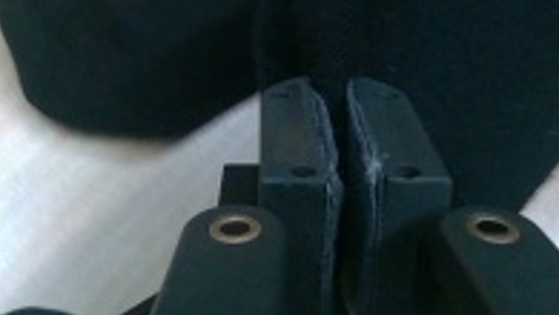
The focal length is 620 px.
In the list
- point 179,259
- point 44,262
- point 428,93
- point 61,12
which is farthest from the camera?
point 61,12

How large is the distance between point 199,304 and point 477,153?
0.079 m

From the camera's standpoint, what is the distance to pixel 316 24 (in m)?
0.113

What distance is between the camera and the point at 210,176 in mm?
171

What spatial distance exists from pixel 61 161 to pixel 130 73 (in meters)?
0.031

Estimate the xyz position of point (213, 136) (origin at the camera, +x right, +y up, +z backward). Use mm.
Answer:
(-19, 6, -177)

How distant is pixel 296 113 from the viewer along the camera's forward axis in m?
0.095

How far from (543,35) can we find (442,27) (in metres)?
0.026

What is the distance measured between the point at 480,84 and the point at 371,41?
0.026 m

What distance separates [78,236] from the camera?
159mm

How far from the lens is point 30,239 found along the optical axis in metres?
0.156

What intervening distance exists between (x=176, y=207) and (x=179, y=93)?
0.112ft

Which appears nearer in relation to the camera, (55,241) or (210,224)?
(210,224)

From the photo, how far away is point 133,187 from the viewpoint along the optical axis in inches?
6.55

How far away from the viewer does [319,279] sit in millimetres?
81

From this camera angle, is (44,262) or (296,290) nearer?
(296,290)

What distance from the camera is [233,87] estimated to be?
7.23 inches

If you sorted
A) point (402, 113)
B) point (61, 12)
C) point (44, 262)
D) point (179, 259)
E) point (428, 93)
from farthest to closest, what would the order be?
point (61, 12)
point (44, 262)
point (428, 93)
point (402, 113)
point (179, 259)

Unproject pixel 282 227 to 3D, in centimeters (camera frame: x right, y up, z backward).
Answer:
(0.0, -0.8, -7.4)

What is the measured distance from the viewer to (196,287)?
0.064 meters

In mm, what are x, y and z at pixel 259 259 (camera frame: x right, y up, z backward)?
(-2, -11, -69)

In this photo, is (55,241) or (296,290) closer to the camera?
(296,290)

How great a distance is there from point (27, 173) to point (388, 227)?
116 millimetres
